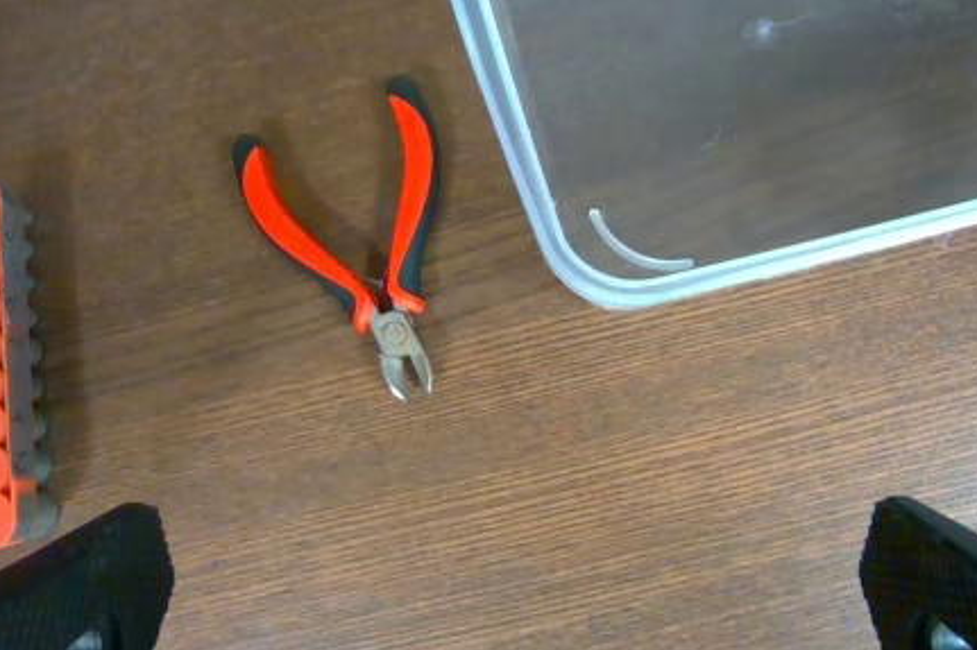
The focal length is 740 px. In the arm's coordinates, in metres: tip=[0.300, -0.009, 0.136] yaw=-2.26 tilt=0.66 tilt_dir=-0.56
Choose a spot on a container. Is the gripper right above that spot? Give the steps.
Container: pixel (817, 75)
Spot straight below the gripper: (561, 475)
Gap right in the picture ≈ 0.089 m
Gap up in the picture ≈ 0.136 m
Picture right, in the arm's axes = (cos(yaw), sin(yaw)) = (cos(-2.26), sin(-2.26)) = (-0.636, -0.772)
Picture up, in the arm's axes = (-sin(yaw), cos(yaw)) = (0.772, -0.636)
Move = gap right × picture right + gap up × picture up = 0.089 × (-0.636, -0.772) + 0.136 × (0.772, -0.636) = (0.048, -0.155) m
Target = tip + move = (0.300, -0.009) + (0.048, -0.155) = (0.348, -0.164) m
Length of the move = √(0.048² + (-0.155)²) = 0.162 m
Lined up (within 0.02 m)? 0.162 ≥ 0.02, so no
